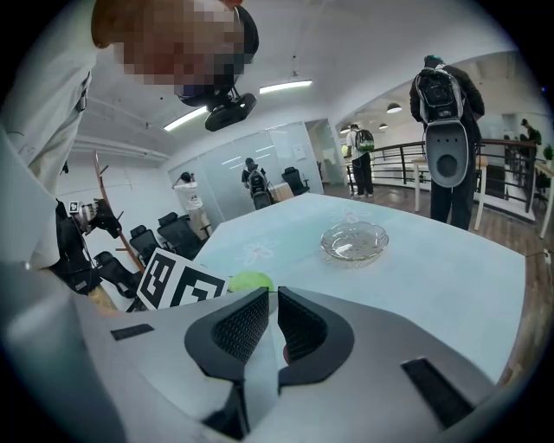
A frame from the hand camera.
<question>How far from the camera would you say the point at column 217, row 144 is?</question>
<answer>It's 2.93 m away.</answer>
<question>How far from the camera would you say the point at column 337, row 205 is?</question>
<answer>It's 0.59 m away.</answer>
<question>How far from the camera would you say the point at column 200, row 187 is?</question>
<answer>It's 3.17 m away.</answer>
